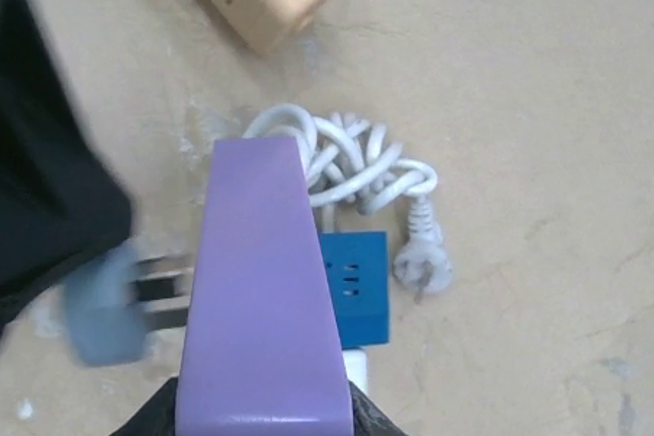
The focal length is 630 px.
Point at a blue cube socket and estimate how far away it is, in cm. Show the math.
Location: (355, 251)
Opposite edges: (352, 233), (360, 345)
Apparent span = √((360 − 352)² + (345 − 233)²) = 112 px
Physical span ≈ 5.7 cm
Distance = focal length × physical span ÷ apparent span = 630 × 5.7 ÷ 112 = 32.1 cm
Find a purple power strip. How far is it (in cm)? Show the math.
Location: (265, 406)
Opposite edges: (183, 359), (340, 359)
Apparent span = 340 − 183 = 157 px
Physical span ≈ 3.0 cm
Distance = focal length × physical span ÷ apparent span = 630 × 3.0 ÷ 157 = 12.0 cm
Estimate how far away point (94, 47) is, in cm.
33.0
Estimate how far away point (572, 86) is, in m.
0.43
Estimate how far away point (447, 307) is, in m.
0.40
